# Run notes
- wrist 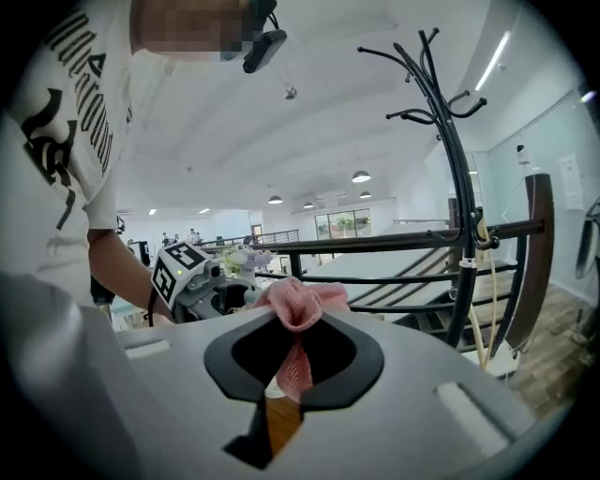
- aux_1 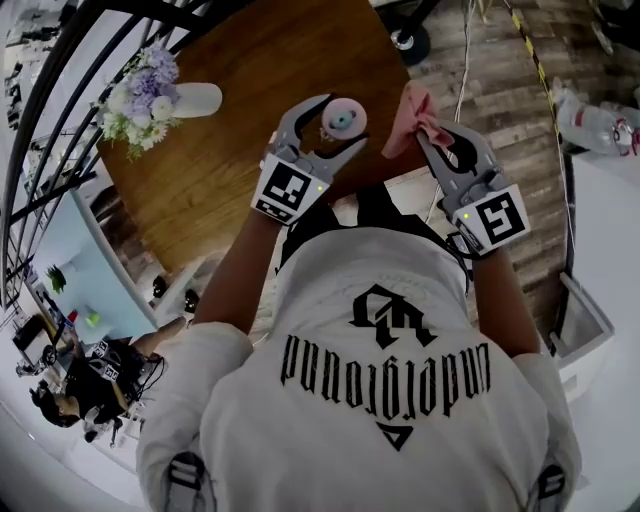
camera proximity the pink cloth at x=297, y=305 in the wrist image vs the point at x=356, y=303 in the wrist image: pink cloth at x=297, y=305 in the wrist image
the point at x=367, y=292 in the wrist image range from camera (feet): 6
